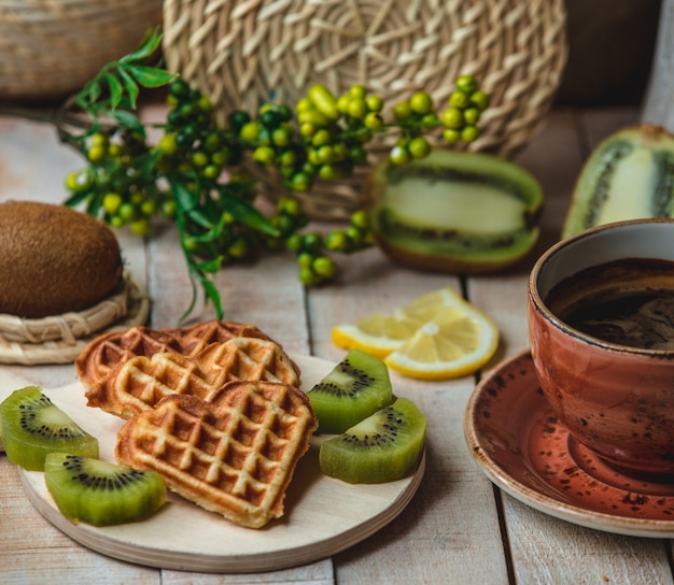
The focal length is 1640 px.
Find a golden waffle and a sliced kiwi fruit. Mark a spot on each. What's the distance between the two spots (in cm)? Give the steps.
Golden waffle: at (191, 374), depth ~ 62.1 cm
Sliced kiwi fruit: at (454, 212), depth ~ 74.3 cm
Gap in the image plane ~ 12.8 cm
Depth gap = 74.3 - 62.1 = 12.2 cm
Total distance = sqrt(gap in the image plane**2 + depth gap**2) = sqrt(12.8**2 + 12.2**2) = 17.7 cm
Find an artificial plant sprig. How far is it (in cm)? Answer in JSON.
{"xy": [219, 154], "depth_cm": 72.9}
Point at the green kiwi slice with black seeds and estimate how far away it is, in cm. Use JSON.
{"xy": [101, 489], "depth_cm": 57.2}
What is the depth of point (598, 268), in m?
0.613
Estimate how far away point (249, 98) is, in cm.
76.2
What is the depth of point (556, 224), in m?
0.794
